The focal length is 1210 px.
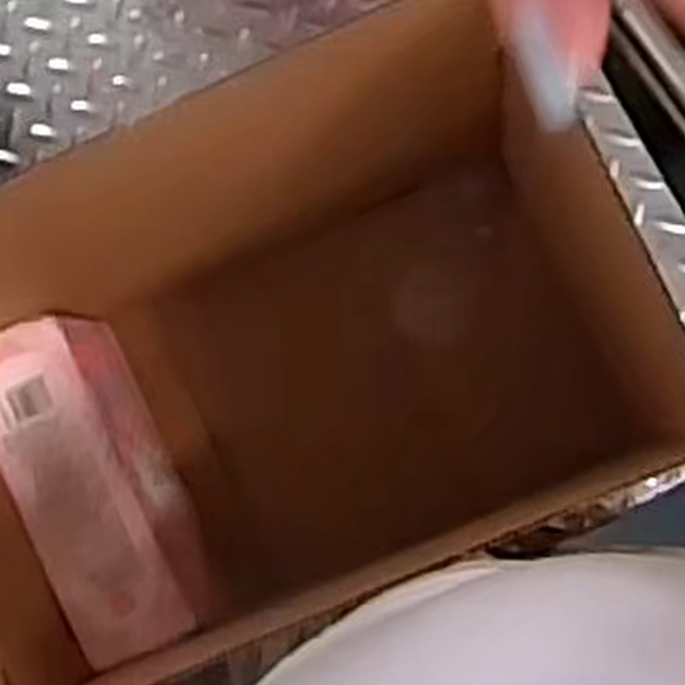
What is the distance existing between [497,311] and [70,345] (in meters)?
0.331

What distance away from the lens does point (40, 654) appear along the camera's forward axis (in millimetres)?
825

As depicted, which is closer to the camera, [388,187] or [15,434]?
[15,434]

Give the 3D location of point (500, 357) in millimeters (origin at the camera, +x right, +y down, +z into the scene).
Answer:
(125, 12, 957)

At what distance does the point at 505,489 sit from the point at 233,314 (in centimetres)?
26.3

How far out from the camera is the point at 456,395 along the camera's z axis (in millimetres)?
964

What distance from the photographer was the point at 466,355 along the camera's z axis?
96.3cm

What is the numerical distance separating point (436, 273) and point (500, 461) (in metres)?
0.160

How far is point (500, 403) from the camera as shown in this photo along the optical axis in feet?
3.141

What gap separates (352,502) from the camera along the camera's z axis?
0.983 metres

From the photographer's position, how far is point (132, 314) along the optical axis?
3.252 feet

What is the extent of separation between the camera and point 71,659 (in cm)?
84.9

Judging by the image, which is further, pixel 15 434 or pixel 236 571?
pixel 236 571

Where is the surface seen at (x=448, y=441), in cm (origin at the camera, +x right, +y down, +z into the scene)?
(8.5, 7.9, 96.6)

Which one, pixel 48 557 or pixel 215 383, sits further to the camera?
pixel 215 383

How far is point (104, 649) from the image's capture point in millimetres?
868

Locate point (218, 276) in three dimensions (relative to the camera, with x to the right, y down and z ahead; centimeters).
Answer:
(-10.0, -5.3, 99.4)

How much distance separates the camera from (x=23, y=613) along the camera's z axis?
831 millimetres

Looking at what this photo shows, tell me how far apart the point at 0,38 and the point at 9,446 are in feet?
1.260

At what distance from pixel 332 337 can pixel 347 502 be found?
0.444ft

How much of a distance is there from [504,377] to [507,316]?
48 mm
